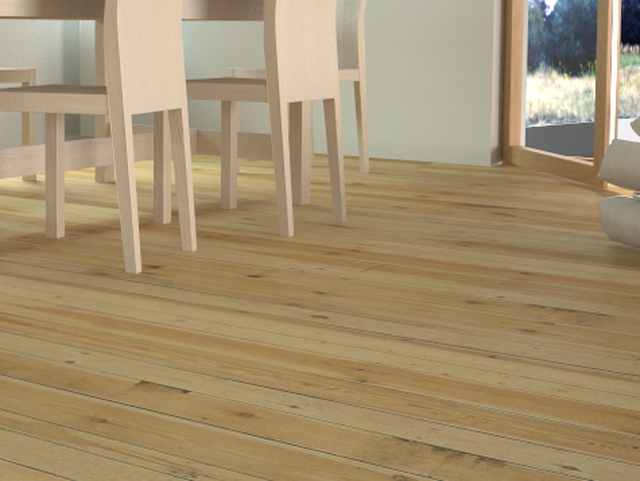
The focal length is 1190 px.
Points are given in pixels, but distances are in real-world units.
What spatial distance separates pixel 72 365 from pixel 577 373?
895 mm

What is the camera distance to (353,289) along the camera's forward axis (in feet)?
9.23

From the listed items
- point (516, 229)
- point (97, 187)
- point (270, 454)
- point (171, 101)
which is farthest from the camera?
point (97, 187)

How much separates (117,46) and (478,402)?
1.35m

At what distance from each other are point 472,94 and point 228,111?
1723 mm

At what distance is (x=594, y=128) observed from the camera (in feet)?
15.0

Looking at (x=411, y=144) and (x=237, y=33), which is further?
(x=237, y=33)

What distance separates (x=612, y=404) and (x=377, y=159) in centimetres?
360

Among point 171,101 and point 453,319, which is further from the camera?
point 171,101

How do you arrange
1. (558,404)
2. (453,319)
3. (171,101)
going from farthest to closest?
(171,101) > (453,319) > (558,404)

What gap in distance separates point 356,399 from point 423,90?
11.8 feet

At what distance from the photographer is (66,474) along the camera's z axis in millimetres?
1638

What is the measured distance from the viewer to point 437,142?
17.9ft

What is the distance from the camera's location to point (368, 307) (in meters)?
2.63

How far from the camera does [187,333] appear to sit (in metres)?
2.38

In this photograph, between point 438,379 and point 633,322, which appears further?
point 633,322

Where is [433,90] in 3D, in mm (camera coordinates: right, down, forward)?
(513, -679, 5418)

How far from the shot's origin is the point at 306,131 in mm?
4069

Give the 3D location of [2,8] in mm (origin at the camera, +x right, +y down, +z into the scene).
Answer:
(-791, -574, 2892)

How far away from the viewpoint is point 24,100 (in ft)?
9.67

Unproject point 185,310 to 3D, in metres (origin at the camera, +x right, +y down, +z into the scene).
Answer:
(-0.29, 0.15, 2.57)

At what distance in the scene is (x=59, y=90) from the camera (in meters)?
3.02

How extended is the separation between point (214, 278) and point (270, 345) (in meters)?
0.62
